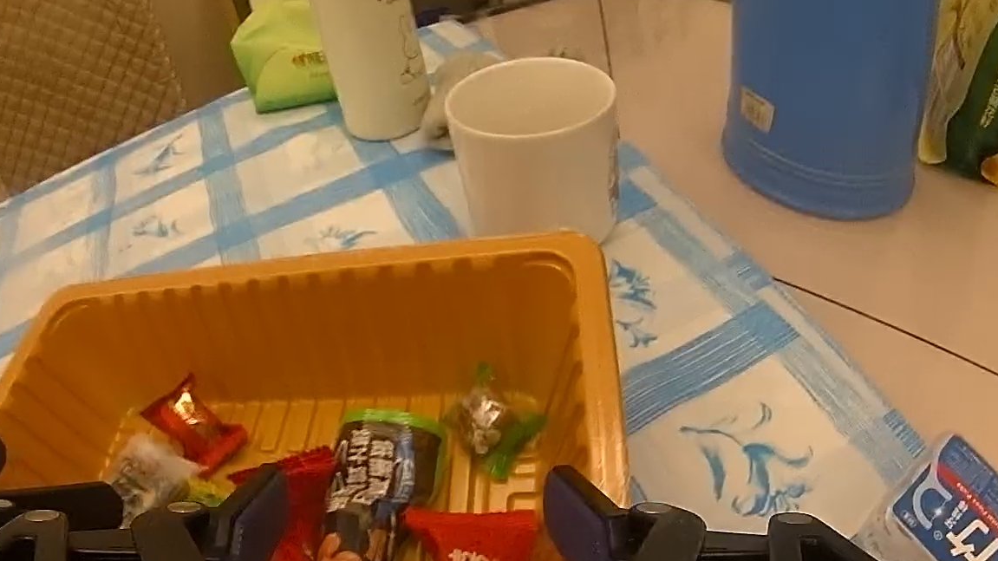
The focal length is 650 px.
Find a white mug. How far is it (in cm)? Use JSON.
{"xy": [536, 148], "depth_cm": 27.5}
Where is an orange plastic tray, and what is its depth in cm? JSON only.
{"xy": [280, 296], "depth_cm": 27.5}
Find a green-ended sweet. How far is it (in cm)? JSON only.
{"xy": [492, 421], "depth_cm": 25.0}
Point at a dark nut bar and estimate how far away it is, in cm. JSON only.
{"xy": [375, 512], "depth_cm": 23.1}
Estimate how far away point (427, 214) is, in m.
0.389
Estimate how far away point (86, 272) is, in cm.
43.8
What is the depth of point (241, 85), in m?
1.349
